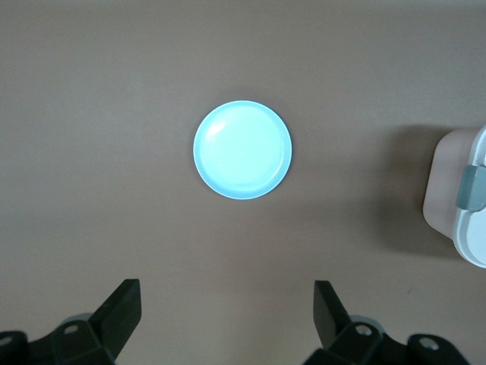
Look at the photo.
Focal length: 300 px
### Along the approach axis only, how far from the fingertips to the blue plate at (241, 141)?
Roughly 0.415 metres.

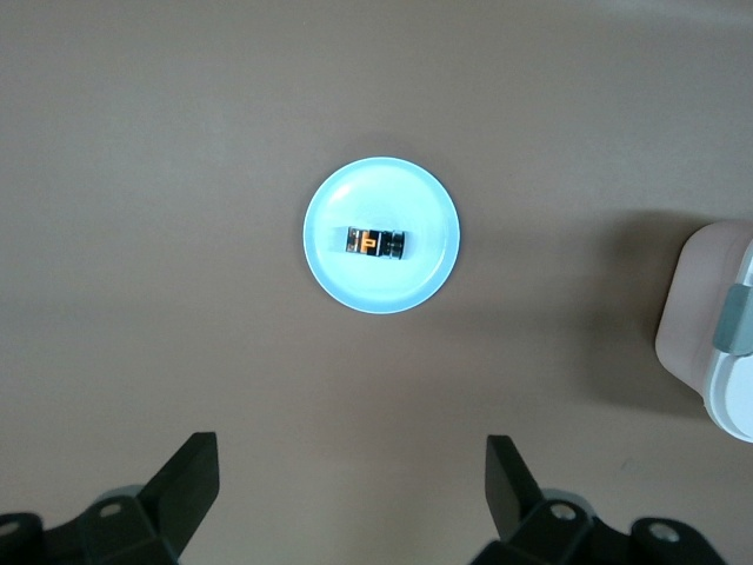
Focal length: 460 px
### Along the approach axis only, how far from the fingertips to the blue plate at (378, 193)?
Roughly 0.396 metres.

